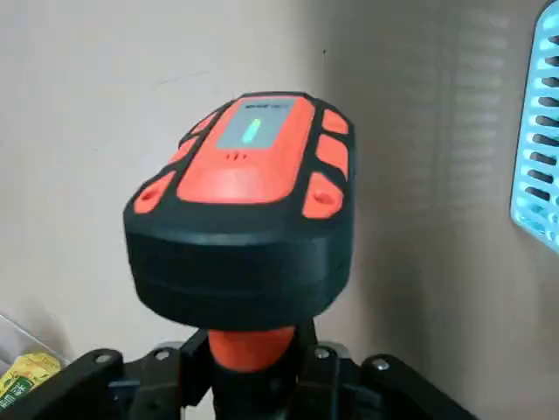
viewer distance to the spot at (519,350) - 502 millimeters
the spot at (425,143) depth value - 408 millimeters
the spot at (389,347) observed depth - 504 millimeters
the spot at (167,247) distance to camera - 73 millimeters
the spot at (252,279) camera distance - 73 millimeters
